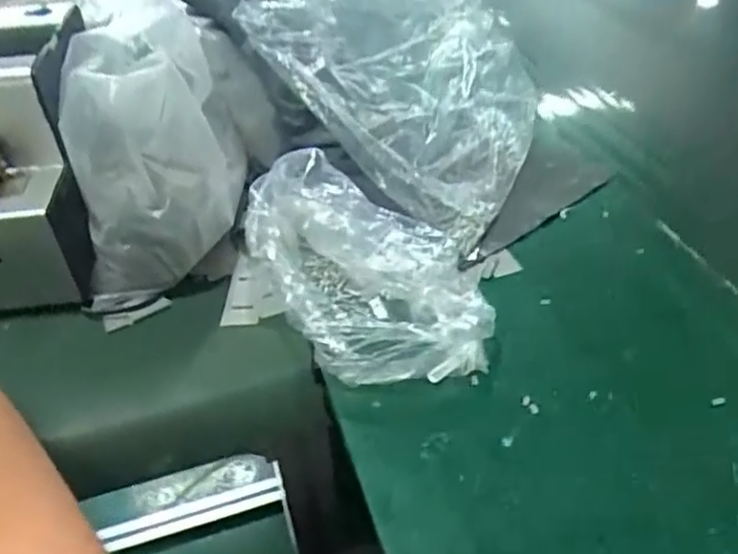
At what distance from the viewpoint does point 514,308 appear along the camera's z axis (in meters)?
0.452

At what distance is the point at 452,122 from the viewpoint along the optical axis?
60.5 centimetres

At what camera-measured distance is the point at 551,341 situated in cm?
42.8

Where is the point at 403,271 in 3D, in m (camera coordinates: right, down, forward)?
(0.023, -0.003, 0.432)

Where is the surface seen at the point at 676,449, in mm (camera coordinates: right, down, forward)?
(169, 95, 367)

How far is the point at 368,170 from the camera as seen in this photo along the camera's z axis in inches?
20.98

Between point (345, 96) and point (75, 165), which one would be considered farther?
point (345, 96)

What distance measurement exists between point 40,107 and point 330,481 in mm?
320

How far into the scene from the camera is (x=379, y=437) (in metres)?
0.380

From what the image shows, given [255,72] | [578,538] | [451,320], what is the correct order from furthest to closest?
[255,72], [451,320], [578,538]

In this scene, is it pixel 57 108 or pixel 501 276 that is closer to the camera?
pixel 57 108

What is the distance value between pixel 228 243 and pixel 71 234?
0.362 feet

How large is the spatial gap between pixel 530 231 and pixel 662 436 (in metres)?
0.192

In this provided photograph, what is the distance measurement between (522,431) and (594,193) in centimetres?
24.5

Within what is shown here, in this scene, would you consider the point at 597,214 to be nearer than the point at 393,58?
Yes

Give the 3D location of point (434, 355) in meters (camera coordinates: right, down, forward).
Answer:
(0.039, 0.047, 0.402)

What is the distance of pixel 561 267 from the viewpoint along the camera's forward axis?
488 millimetres

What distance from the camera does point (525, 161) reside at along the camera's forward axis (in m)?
0.581

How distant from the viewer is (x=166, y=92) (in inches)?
17.91

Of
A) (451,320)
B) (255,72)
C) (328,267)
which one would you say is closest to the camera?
(451,320)

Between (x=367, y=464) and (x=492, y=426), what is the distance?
0.242ft

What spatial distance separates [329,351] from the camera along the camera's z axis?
409 millimetres

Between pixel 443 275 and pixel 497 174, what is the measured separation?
0.165 metres
